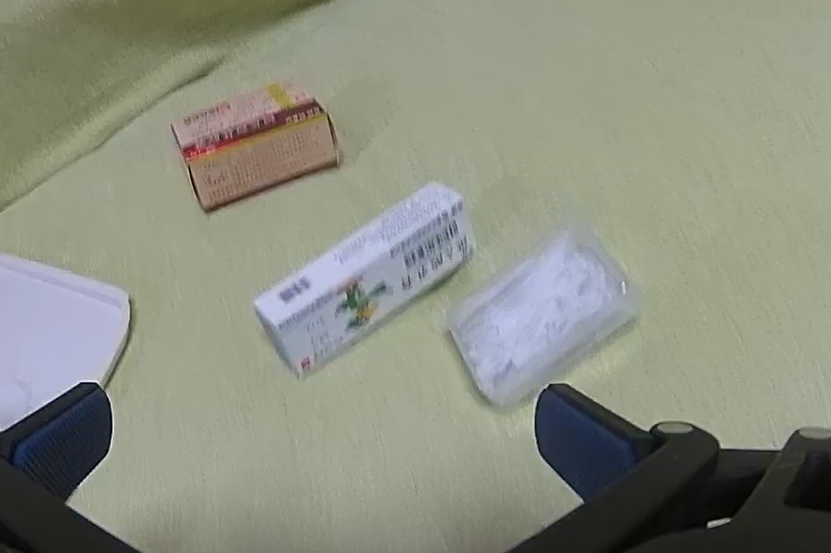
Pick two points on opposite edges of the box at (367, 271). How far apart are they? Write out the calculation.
Physical size ≈ 4.7 cm
Edge pixels: (345, 239), (395, 311)
Size in the image = √((395 - 345)² + (311 - 239)²) = 88 px
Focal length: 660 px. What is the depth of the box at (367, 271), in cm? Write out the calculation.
Distance from the camera = focal length × physical size / size in the image = 660 × 4.7 / 88 = 35.2 cm
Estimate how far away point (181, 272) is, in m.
0.433
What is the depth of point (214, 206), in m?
0.475
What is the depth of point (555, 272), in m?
0.306
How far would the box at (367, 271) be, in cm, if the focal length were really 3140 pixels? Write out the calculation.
Distance from the camera = focal length × physical size / size in the image = 3140 × 4.7 / 88 = 167.7 cm
